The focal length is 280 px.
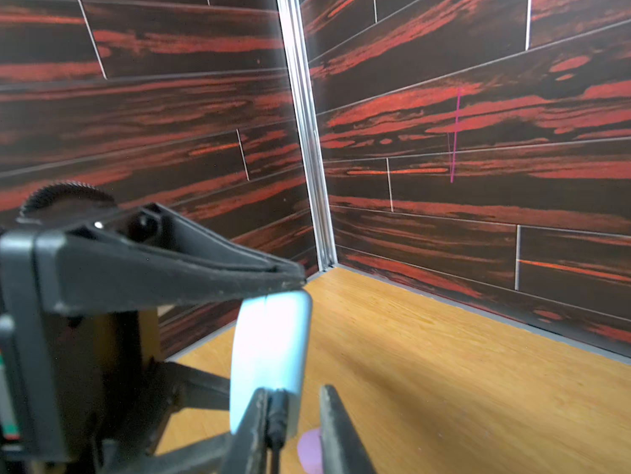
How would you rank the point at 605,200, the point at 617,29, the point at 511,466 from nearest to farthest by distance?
the point at 511,466 → the point at 617,29 → the point at 605,200

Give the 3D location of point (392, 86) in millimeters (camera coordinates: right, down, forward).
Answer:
(137, -257, 540)

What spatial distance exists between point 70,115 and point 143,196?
0.16 m

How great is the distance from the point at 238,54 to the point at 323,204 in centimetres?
38.5

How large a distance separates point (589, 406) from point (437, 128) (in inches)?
15.66

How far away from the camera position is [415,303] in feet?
1.92

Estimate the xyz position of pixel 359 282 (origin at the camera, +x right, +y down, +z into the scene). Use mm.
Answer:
(103, 102, 694)

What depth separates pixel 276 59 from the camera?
664mm

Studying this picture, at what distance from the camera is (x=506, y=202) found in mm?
467

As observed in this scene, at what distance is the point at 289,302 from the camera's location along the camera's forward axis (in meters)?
0.10

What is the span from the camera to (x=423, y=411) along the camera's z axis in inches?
14.87

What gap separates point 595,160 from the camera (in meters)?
0.38

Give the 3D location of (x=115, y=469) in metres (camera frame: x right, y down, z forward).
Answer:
(-0.070, 0.076, 0.091)

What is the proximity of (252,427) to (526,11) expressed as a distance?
0.51m

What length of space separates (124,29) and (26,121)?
0.710ft

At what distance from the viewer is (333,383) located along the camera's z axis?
43.6 cm

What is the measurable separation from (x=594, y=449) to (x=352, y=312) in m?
0.35

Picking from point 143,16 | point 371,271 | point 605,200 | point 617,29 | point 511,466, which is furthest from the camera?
point 371,271

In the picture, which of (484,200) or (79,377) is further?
(484,200)

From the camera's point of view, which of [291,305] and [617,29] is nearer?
[291,305]

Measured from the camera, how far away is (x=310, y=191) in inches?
30.47

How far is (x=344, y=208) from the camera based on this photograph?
73.6cm

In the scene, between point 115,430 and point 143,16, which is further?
point 143,16
